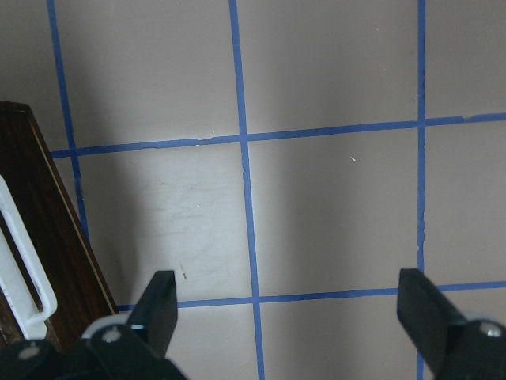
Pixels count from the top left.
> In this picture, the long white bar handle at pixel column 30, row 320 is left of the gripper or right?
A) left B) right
A
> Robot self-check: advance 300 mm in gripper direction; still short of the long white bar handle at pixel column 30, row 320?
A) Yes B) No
B
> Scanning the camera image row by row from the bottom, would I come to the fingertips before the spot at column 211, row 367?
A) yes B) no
B
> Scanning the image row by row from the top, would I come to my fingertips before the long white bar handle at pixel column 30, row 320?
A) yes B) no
A
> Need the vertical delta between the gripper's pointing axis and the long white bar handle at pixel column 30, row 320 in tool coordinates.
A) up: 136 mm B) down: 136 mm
B
